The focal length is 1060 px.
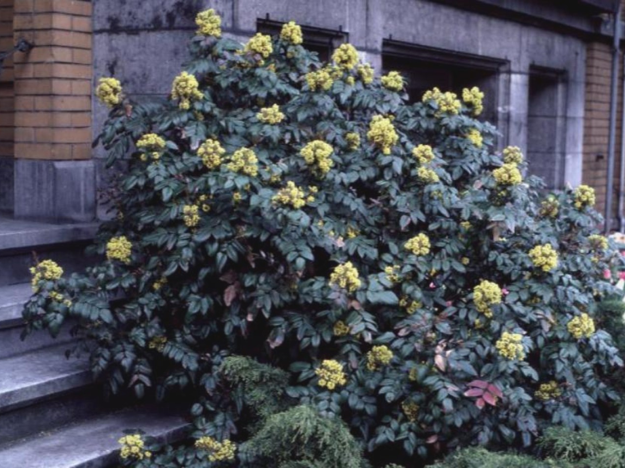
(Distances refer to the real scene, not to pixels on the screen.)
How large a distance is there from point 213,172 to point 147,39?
56.7 inches

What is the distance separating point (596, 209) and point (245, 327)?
25.1 ft

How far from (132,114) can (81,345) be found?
113 centimetres

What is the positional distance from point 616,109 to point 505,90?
10.7ft

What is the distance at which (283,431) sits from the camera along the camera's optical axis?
13.4ft

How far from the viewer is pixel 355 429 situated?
14.7 ft

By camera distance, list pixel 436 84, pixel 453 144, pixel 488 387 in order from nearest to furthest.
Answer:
pixel 488 387 < pixel 453 144 < pixel 436 84

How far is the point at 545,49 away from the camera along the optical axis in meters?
10.1

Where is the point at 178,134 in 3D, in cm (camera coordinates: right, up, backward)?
(-63, 47, -495)

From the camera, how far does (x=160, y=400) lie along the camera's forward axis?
189 inches

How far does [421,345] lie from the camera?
442 cm

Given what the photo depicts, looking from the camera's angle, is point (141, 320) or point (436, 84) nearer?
point (141, 320)

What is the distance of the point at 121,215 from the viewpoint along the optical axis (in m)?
4.98

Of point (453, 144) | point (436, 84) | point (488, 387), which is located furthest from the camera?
point (436, 84)

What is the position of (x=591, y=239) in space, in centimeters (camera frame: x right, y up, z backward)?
(137, -3, -519)

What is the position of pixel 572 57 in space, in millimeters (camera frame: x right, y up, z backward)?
(2648, 1803, -10788)

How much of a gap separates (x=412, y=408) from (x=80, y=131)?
8.59 ft

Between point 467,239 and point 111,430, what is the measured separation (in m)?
1.83

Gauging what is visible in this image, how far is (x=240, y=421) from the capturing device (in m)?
4.58

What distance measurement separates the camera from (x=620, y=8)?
38.4 ft

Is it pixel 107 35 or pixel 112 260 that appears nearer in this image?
pixel 112 260

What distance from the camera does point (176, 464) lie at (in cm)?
440
